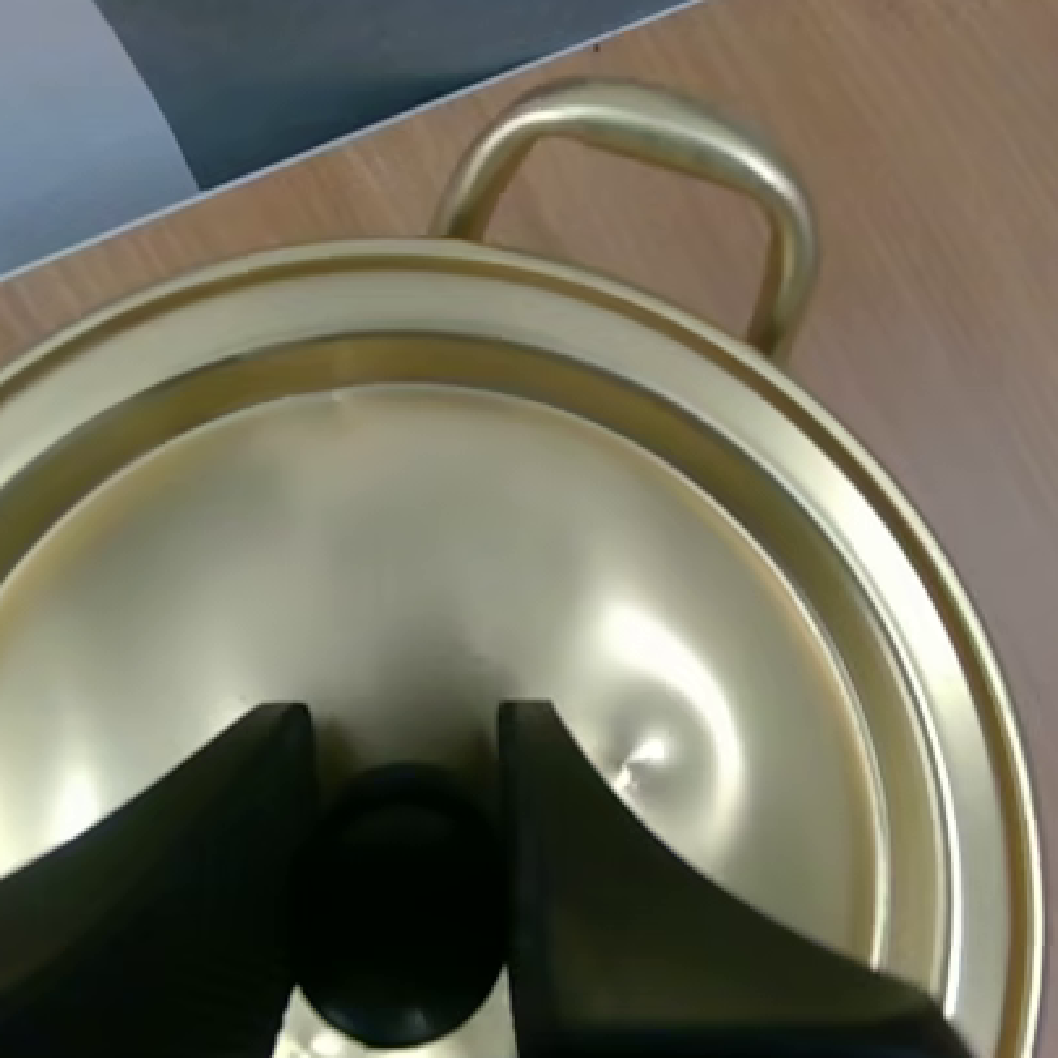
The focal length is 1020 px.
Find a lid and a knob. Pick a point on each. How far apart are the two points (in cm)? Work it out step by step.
Lid: pixel (450, 539), depth ~ 14.6 cm
Knob: pixel (400, 907), depth ~ 11.2 cm
Offset in the image plane ~ 3.9 cm
Depth offset = 14.6 - 11.2 = 3.4 cm
Straight-line distance = sqrt(offset in the image plane**2 + depth offset**2) = sqrt(3.9**2 + 3.4**2) = 5.2 cm
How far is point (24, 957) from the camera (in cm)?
6.3
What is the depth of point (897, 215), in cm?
23.4
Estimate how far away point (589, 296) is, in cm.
14.1
